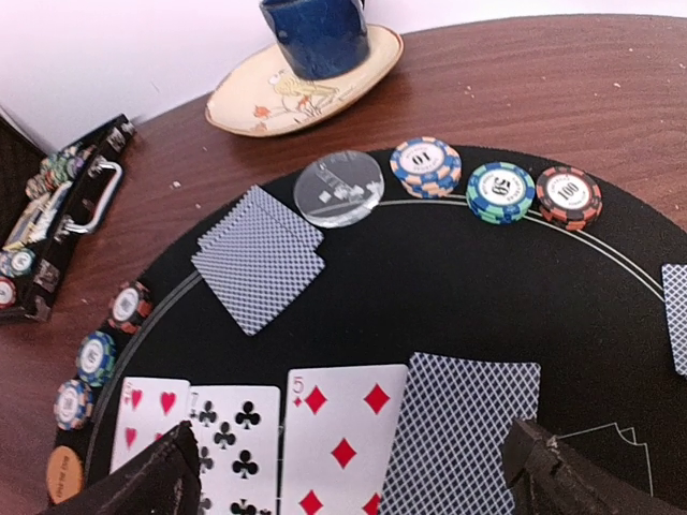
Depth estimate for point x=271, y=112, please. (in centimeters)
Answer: 31.6 cm
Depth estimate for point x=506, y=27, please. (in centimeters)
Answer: 32.0 cm
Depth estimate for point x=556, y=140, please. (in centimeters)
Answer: 21.8 cm
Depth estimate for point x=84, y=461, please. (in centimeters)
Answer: 18.1 cm
